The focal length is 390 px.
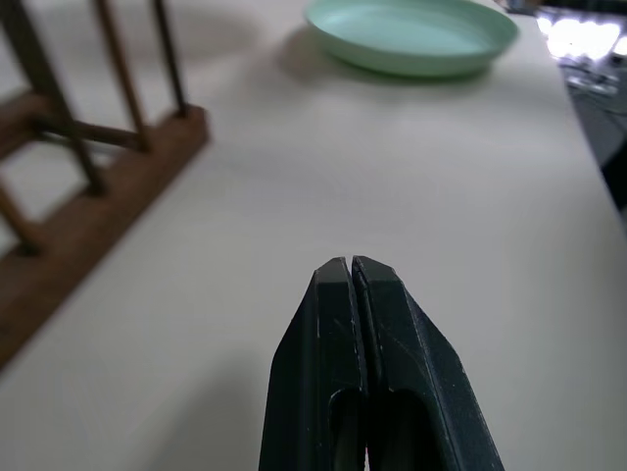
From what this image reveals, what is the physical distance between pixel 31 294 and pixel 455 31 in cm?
41.7

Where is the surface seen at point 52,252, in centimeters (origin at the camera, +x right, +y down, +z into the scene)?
(-10.1, 0.6, 14.9)

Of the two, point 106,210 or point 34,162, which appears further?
point 34,162

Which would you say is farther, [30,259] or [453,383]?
[30,259]

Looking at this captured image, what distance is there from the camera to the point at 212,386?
0.128m

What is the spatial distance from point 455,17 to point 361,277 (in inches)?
16.49

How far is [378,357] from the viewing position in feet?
0.207

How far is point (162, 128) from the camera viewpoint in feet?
0.703

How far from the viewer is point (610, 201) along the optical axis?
214 millimetres

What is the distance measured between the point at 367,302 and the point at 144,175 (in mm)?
152

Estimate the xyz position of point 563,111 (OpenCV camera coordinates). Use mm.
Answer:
(188, -94, 288)

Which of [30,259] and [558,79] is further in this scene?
[558,79]

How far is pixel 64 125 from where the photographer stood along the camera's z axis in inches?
6.06

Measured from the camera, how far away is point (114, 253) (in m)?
0.172

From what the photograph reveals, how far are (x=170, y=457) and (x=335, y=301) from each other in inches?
3.08

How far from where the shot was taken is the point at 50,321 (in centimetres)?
14.7

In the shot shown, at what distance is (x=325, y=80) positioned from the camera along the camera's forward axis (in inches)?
12.01
